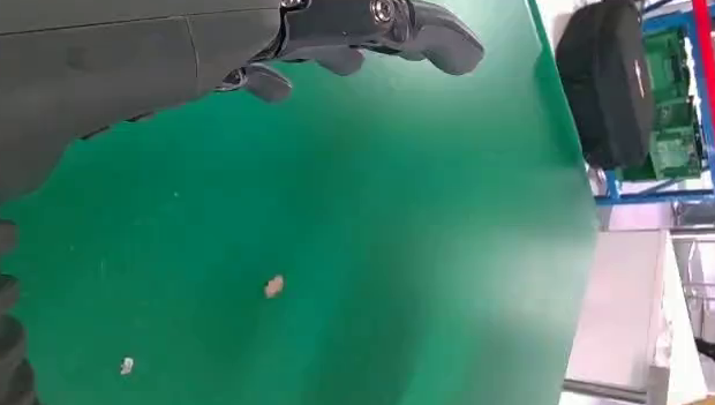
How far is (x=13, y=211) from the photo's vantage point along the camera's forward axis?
0.709 ft

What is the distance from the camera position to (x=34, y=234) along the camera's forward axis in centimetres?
22.1

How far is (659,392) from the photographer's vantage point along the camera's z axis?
122.6cm

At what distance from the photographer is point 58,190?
0.758 feet

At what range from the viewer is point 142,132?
0.874 ft
